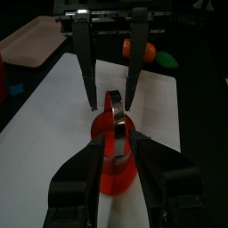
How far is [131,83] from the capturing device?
0.584 ft

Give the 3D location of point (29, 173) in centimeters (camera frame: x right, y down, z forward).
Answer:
(-11.2, 5.6, 18.0)

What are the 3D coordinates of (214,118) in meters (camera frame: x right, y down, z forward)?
(0.179, 0.003, 0.246)

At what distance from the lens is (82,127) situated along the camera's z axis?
22.3cm

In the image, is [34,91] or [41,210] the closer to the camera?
[41,210]

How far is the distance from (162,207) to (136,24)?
5.64 inches

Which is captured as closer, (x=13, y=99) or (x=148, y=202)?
(x=148, y=202)

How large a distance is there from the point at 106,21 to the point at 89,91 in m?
0.069

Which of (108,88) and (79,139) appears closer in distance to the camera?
(79,139)

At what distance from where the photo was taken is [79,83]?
28.5cm

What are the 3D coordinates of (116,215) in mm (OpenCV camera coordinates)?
(1, 85, 156)

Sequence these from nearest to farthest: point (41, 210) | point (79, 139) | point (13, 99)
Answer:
point (41, 210) < point (79, 139) < point (13, 99)

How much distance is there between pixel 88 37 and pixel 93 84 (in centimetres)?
4.2

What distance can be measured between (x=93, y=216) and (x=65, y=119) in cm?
15.7

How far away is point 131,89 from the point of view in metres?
0.180

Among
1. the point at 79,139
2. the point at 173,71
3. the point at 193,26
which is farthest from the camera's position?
the point at 193,26

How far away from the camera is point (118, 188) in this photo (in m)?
0.169

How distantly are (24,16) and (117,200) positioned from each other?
1.863 ft

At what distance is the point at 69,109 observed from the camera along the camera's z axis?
0.799 ft

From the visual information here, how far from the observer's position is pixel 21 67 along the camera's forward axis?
31.2 cm

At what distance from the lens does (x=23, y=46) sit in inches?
14.12

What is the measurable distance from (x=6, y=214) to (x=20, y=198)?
15 mm

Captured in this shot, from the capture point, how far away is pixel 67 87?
0.908ft
